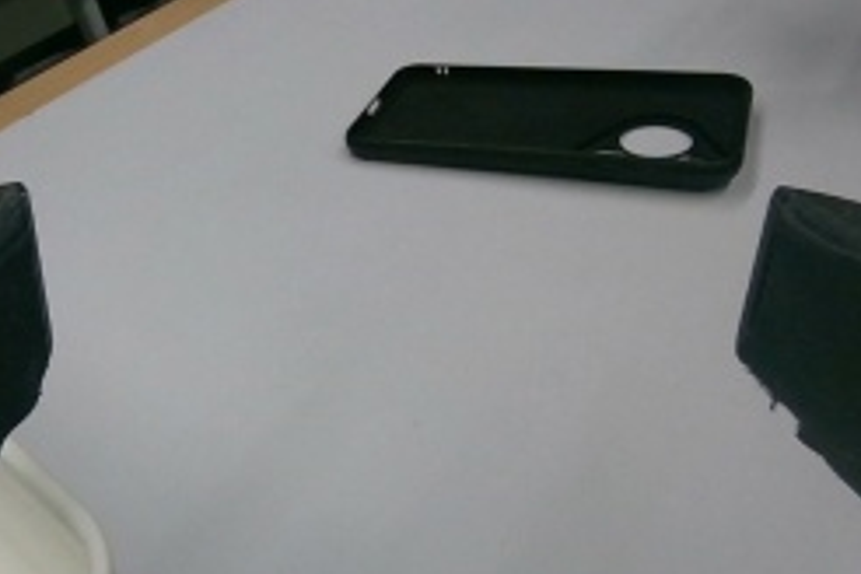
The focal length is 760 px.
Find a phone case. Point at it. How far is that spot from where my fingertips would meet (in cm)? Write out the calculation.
Where the fingertips would meet: at (375, 216), depth ≈ 10.8 cm
Phone case: at (558, 120), depth ≈ 34.8 cm
Forward = object depth - fingertip depth = 34.8 - 10.8 = 24.0 cm
Right of the fingertips ≈ 9.4 cm
Down from the fingertips ≈ -5.4 cm
Distance = sqrt(forward^2 + right^2 + down^2) = sqrt(24.0^2 + 9.4^2 + (-5.4)^2) = 26.3 cm
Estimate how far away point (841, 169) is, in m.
0.291
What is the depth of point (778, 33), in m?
0.384
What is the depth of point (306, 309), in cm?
27.7
